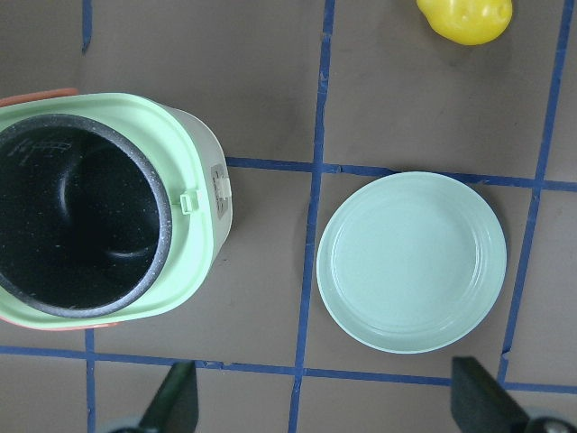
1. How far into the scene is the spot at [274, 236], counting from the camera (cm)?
46.3 centimeters
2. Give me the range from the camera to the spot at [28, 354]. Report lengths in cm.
49.1 centimeters
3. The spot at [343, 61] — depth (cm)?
42.7 centimeters
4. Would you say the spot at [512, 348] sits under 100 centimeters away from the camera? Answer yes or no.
yes
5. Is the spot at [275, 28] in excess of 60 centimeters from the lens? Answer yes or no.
no
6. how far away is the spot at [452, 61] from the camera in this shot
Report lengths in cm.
42.6 centimeters
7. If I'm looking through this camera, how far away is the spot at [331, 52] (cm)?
42.6 centimeters
